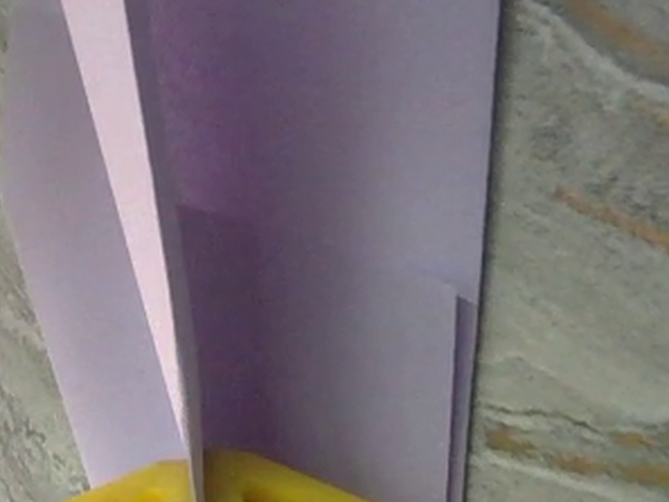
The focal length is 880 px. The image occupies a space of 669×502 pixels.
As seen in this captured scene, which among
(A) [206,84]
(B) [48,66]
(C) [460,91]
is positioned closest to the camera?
(C) [460,91]

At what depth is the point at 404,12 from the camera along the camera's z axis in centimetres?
8.5

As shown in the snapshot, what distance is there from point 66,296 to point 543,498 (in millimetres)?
82

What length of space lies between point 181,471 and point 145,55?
56 mm

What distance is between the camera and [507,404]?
82mm

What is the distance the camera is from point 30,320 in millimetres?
145

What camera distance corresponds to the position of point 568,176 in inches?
3.01

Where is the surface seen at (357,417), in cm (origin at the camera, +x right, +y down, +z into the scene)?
(0.2, 1.6, 9.0)

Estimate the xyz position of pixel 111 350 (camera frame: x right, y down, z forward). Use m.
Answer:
(-0.032, 0.014, 0.126)

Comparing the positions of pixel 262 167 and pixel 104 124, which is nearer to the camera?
pixel 262 167

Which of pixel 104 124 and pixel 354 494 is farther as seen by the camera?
pixel 104 124

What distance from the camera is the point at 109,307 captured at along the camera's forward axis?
0.413 ft

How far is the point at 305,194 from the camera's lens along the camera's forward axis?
0.308 ft

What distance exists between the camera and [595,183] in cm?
7.5

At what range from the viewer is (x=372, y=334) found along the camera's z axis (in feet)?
0.292

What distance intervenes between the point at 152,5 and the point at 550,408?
70mm

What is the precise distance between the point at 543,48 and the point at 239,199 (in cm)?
3.9

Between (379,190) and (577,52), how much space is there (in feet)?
0.075

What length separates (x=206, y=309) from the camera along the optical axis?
0.341 feet

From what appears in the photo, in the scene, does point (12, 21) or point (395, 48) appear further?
point (12, 21)

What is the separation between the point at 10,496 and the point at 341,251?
9.4 cm

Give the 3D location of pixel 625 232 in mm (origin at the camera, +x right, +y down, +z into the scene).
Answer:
(22, -2, 74)

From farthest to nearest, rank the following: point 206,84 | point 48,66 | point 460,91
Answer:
point 48,66, point 206,84, point 460,91
